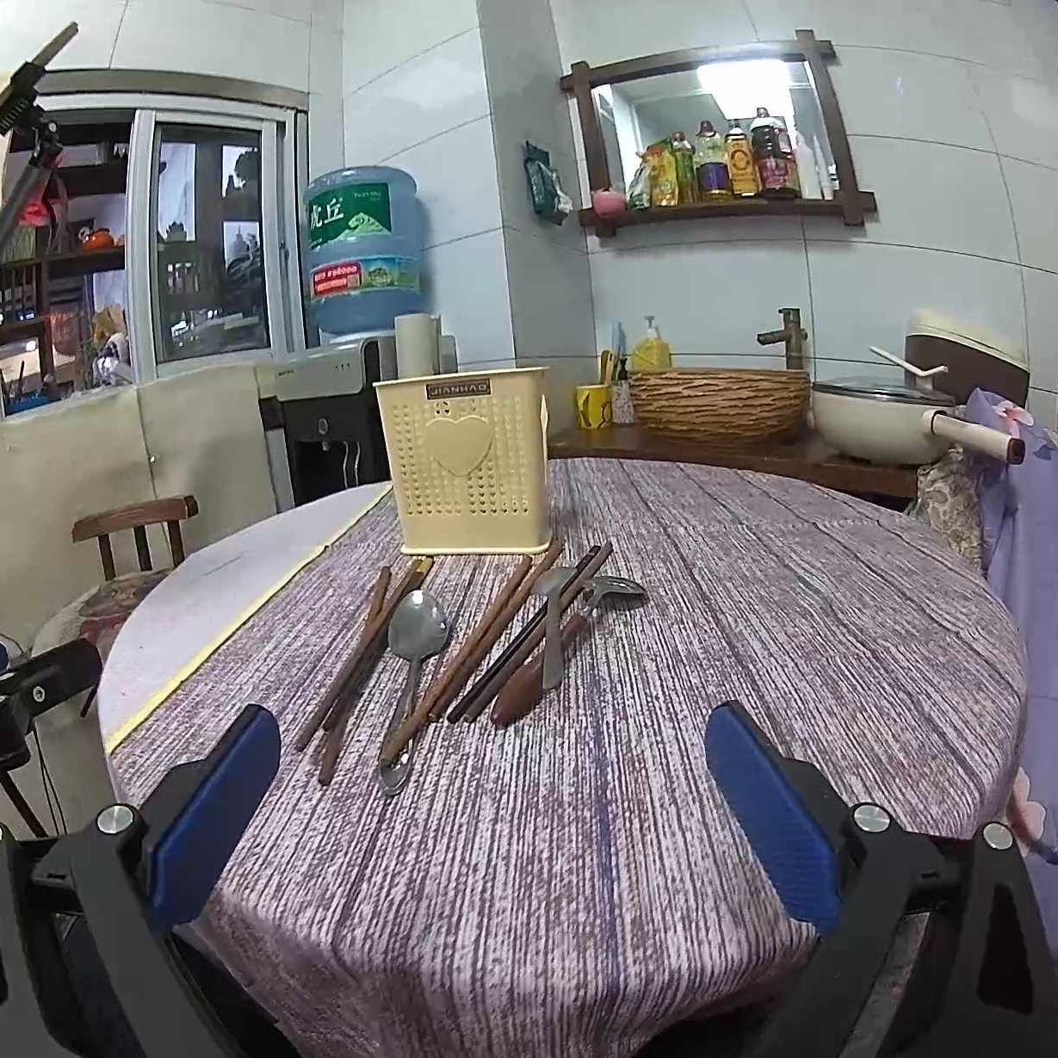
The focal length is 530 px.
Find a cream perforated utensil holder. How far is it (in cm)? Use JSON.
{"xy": [463, 436], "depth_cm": 41.8}
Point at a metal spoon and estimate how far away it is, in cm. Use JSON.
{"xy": [420, 627], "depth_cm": 30.6}
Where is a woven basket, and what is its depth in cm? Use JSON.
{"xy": [750, 405], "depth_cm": 80.8}
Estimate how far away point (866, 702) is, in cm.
20.5
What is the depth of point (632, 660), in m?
0.28
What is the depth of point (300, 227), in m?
1.09
